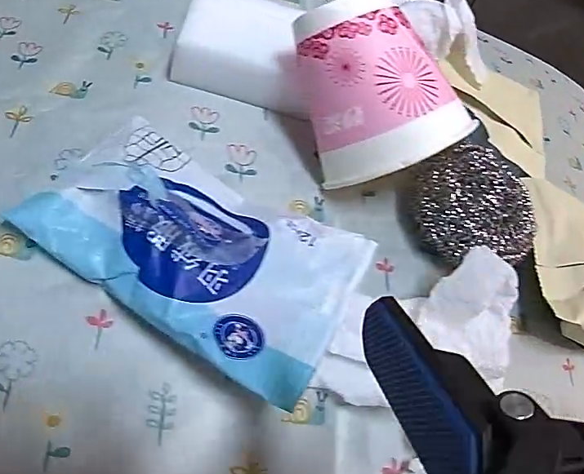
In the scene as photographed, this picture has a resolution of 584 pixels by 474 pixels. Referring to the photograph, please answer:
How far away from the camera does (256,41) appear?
258 millimetres

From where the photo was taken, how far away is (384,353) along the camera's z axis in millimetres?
112

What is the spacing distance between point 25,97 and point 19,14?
0.077m

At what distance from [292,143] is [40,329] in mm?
159

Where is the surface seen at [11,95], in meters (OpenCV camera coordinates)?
(-0.142, -0.071, 0.221)

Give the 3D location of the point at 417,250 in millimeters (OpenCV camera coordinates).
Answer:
(67, 9, 261)

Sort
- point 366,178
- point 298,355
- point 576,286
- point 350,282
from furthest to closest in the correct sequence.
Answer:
1. point 576,286
2. point 366,178
3. point 350,282
4. point 298,355

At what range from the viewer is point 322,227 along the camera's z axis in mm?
212

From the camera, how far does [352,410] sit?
204 mm

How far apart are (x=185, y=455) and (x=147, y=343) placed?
4.7 centimetres

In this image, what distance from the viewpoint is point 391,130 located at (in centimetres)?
22.5

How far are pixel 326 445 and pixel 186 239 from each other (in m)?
0.101

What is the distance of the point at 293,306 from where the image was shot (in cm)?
18.9

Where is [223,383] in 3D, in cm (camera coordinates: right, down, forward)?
(-2.4, 5.8, 19.1)

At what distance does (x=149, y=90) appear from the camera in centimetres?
25.5

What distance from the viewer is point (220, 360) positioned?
16.7cm

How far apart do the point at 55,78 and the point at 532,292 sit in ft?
0.976

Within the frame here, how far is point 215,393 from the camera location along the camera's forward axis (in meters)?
0.187

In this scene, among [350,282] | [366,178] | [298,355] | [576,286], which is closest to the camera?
[298,355]

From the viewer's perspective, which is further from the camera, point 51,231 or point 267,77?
point 267,77

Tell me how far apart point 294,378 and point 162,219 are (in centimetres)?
7.6

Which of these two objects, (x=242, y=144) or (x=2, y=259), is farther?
(x=242, y=144)
